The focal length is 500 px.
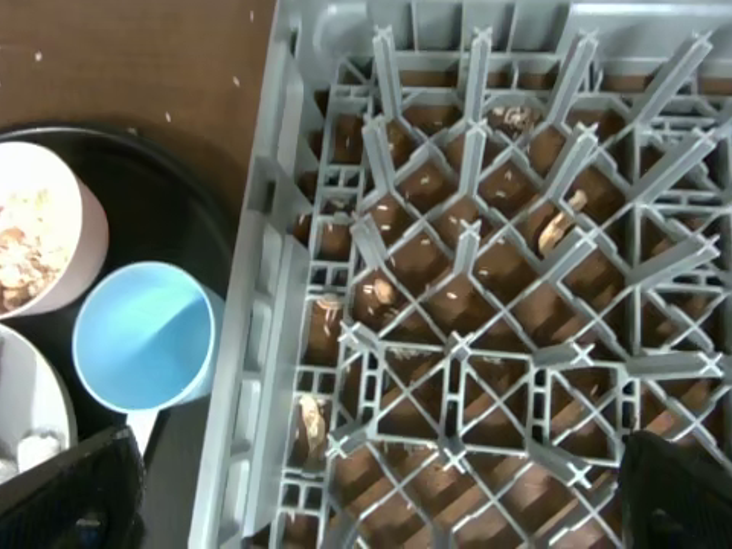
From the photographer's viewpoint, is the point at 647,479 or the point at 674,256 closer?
the point at 647,479

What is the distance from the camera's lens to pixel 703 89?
32.4 centimetres

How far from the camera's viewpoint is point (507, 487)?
0.28 m

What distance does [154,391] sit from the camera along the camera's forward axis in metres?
0.27

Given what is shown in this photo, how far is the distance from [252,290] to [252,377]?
0.04 meters

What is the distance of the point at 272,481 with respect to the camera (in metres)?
0.28

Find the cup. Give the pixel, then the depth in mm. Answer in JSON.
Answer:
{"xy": [142, 336], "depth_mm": 308}

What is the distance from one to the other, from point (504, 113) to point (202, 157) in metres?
0.22

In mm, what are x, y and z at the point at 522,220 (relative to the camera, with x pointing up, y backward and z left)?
(34, -311, -99)

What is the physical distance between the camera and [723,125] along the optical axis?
30.2 centimetres

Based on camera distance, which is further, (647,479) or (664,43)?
(664,43)

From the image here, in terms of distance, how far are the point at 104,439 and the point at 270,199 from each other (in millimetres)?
192

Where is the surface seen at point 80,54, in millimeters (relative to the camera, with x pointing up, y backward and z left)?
(181, -406, 234)

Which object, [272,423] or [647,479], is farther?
[272,423]

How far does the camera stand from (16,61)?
0.41 m

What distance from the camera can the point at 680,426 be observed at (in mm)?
274

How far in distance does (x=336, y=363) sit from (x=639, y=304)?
0.19 m

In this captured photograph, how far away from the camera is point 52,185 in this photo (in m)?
0.35
